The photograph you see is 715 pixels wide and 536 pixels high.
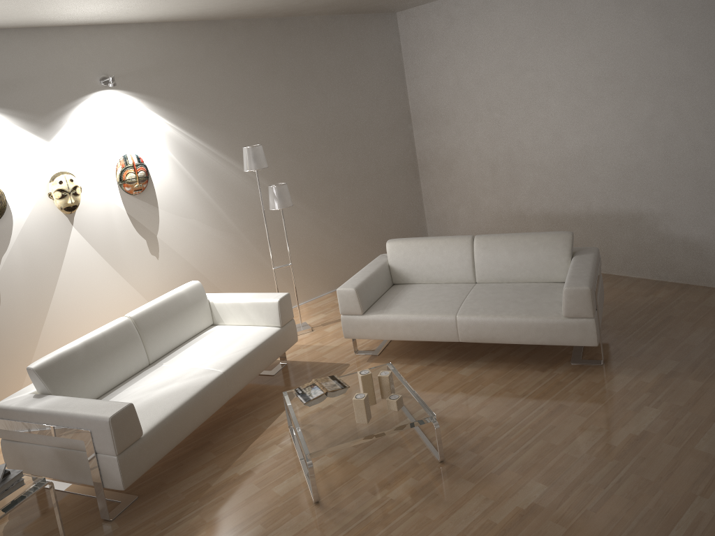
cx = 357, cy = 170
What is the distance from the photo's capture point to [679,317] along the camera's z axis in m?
4.46

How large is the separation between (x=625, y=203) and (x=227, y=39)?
3818mm

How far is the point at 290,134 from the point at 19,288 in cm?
265

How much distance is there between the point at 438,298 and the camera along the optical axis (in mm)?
4459

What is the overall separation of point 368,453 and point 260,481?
597mm

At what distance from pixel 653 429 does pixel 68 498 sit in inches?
125

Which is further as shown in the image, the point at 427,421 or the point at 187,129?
the point at 187,129

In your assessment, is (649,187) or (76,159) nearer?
(76,159)

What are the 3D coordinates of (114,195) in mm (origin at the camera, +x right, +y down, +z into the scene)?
(-1941, 198, 4878)

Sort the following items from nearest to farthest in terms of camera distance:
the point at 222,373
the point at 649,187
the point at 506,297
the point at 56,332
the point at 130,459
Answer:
the point at 130,459 < the point at 222,373 < the point at 506,297 < the point at 56,332 < the point at 649,187

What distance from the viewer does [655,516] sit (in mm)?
2592

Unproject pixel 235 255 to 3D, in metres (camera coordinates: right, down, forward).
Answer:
(-1.11, 0.78, 5.58)

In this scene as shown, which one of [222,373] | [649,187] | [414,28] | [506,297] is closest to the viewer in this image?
[222,373]

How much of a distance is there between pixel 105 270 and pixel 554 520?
3.66 meters

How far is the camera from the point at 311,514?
2.94 meters

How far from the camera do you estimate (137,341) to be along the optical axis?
4.00 m

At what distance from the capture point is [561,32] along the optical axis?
5.47 meters

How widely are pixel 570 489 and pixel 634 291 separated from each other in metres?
2.64

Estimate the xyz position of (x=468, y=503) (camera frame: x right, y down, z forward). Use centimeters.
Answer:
(52, 155, 285)

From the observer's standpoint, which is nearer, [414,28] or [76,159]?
[76,159]

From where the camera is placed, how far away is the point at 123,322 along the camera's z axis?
3.99 meters

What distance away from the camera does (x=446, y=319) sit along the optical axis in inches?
164

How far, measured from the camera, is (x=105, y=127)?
484 centimetres
